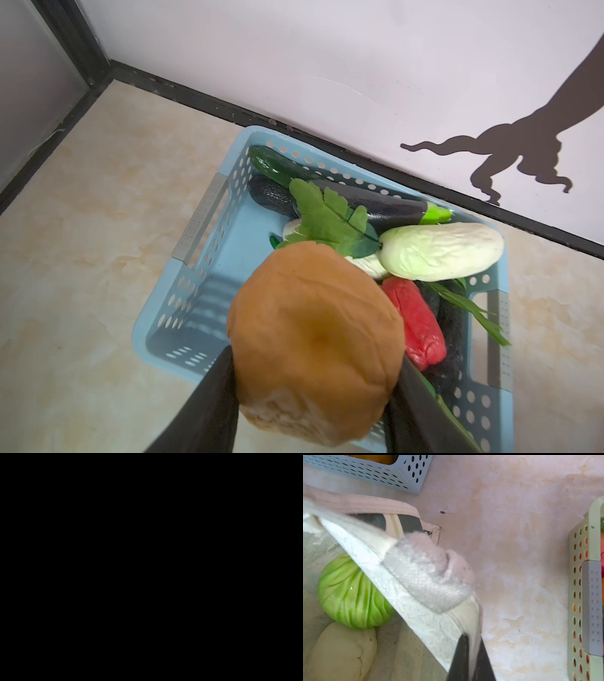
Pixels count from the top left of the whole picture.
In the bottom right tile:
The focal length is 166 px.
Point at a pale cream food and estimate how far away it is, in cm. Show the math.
Location: (342, 659)
Edge pixels: (316, 641), (368, 670)
Apparent span = √((368 - 316)² + (670 - 641)²) = 60 px
True span ≈ 6.6 cm
Distance from the camera = focal length · true span / apparent span = 166 · 6.6 / 60 = 18.3 cm
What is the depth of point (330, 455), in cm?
23.3
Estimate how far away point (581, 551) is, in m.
0.20
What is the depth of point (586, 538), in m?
0.18
